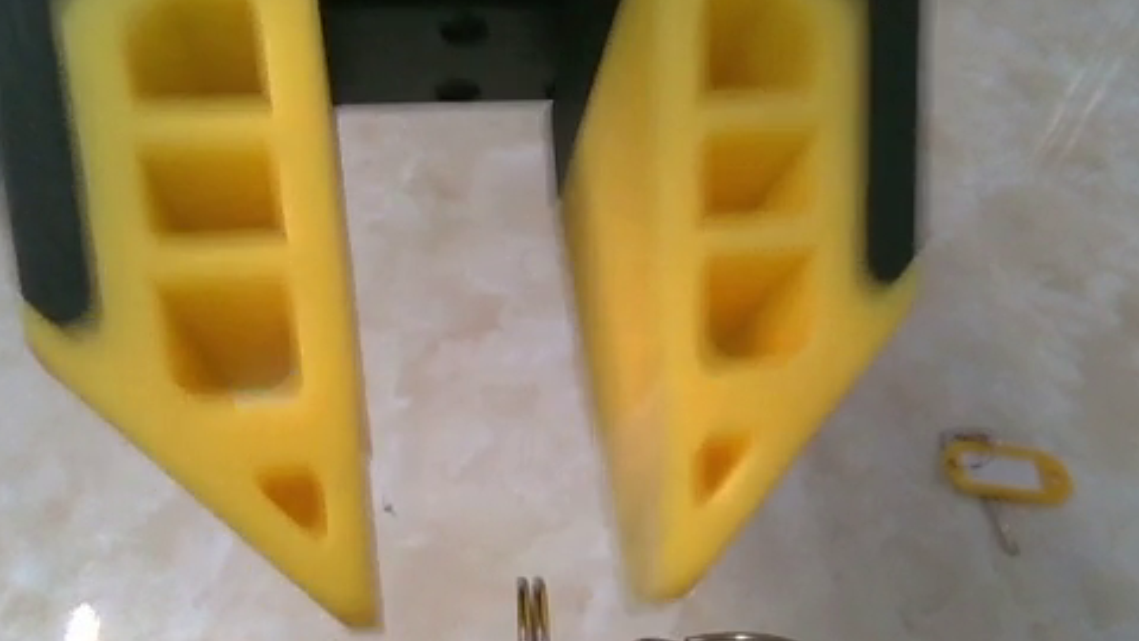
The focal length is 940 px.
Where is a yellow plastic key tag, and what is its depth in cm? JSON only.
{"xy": [1002, 471], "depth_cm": 34.4}
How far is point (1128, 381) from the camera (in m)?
0.38
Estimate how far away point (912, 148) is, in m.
0.09
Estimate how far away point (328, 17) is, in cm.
11.8
